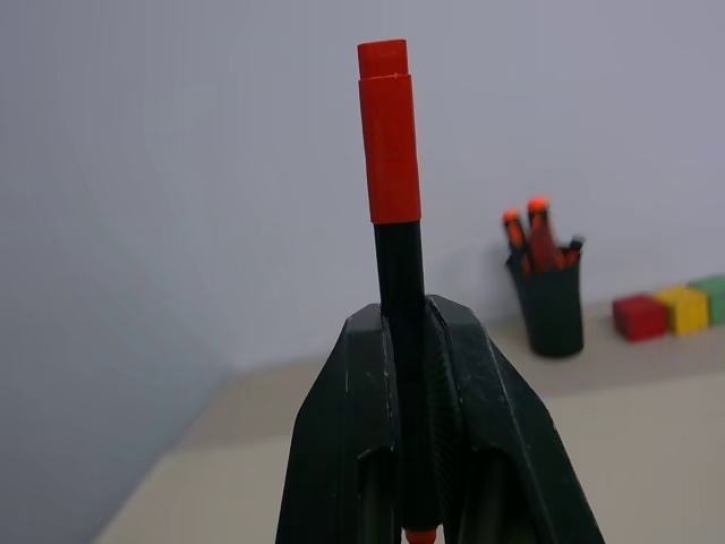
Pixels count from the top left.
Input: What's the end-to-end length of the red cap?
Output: 3.4 centimetres.
